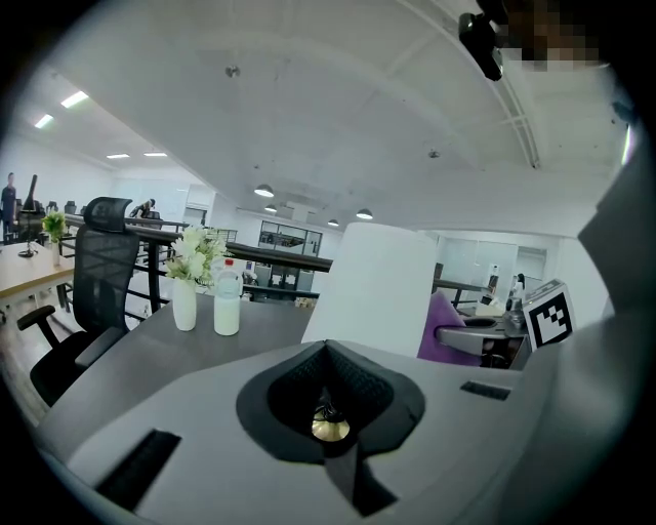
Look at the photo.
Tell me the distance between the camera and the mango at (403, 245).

not in view

How far does the surface at (434, 174) sit from the shade at (375, 283)?

approx. 14.6 ft

Out of the surface at (295, 149) and the surface at (259, 214), which is closer in?

the surface at (295, 149)

Assess if the surface at (388, 144) is at a larger distance from the camera than the surface at (432, 140). (Y/N)

Y

